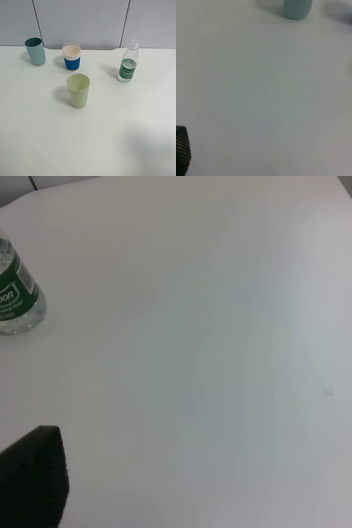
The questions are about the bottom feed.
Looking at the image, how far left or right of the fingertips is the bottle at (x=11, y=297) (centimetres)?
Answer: Left by 20.8 centimetres
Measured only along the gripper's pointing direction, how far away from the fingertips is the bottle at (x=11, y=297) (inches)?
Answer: 12.5 inches
